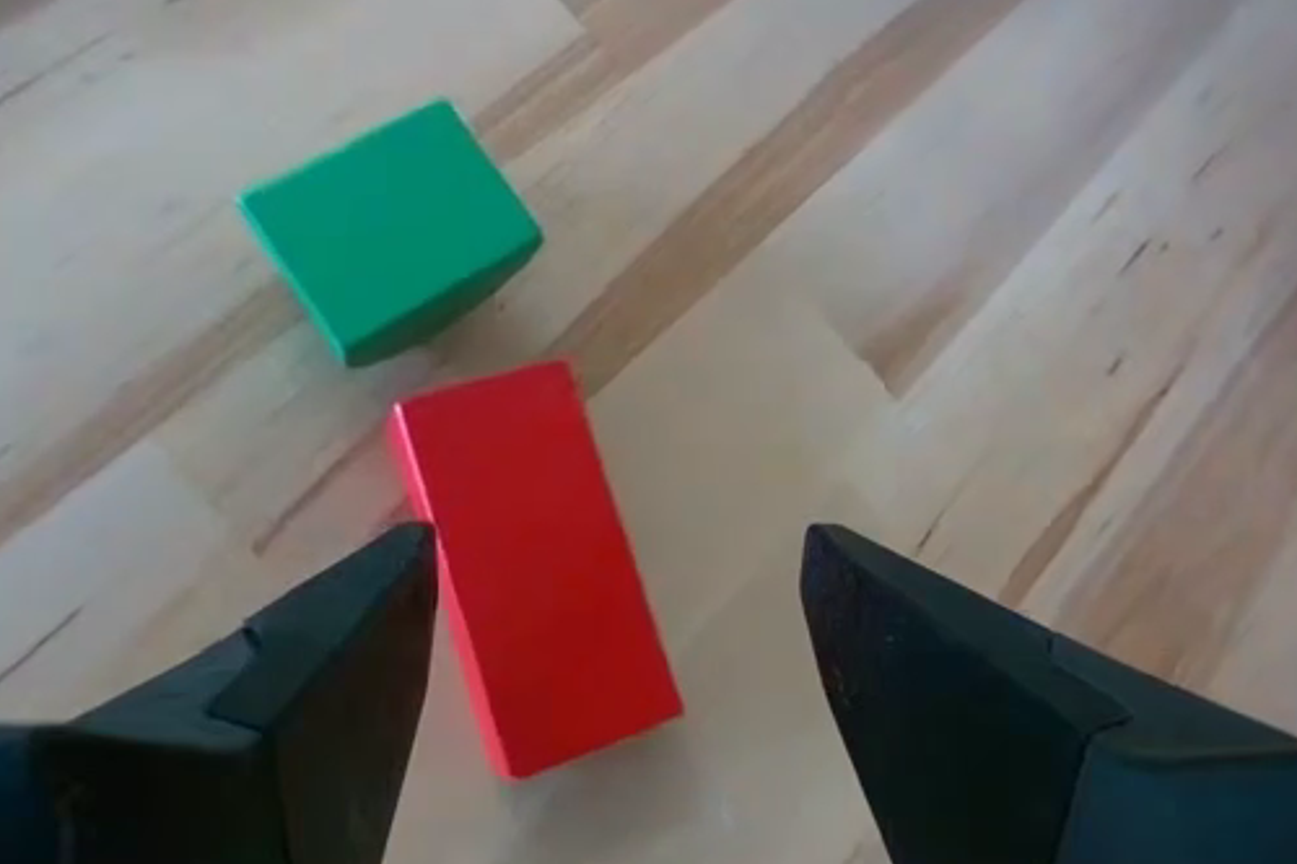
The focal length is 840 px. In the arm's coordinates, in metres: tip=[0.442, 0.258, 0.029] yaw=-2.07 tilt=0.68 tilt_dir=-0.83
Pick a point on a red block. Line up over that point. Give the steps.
Red block: at (491, 437)
Going straight down, the gripper lands at: (583, 585)
Error right in the image ≈ -0.016 m
Error up in the image ≈ 0.022 m
Image right, in the arm's axes = (cos(yaw), sin(yaw)) = (cos(-2.07), sin(-2.07)) = (-0.479, -0.878)
Image up, in the arm's axes = (-sin(yaw), cos(yaw)) = (0.878, -0.479)
Move = error right × image right + error up × image up = -0.016 × (-0.479, -0.878) + 0.022 × (0.878, -0.479) = (0.027, 0.004) m
Target = tip + move = (0.442, 0.258) + (0.027, 0.004) = (0.469, 0.262) m
Distance to move = √(0.027² + 0.004²) = 0.027 m
Already lined up (within 0.02 m)? 0.027 ≥ 0.02, so no
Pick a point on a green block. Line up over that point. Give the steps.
Green block: at (392, 227)
Going straight down, the gripper lands at: (583, 585)
Error right in the image ≈ -0.033 m
Error up in the image ≈ 0.054 m
Image right, in the arm's axes = (cos(yaw), sin(yaw)) = (cos(-2.07), sin(-2.07)) = (-0.479, -0.878)
Image up, in the arm's axes = (-sin(yaw), cos(yaw)) = (0.878, -0.479)
Move = error right × image right + error up × image up = -0.033 × (-0.479, -0.878) + 0.054 × (0.878, -0.479) = (0.063, 0.003) m
Target = tip + move = (0.442, 0.258) + (0.063, 0.003) = (0.505, 0.261) m
Distance to move = √(0.063² + 0.003²) = 0.063 m
Already lined up (within 0.02 m)? 0.063 ≥ 0.02, so no
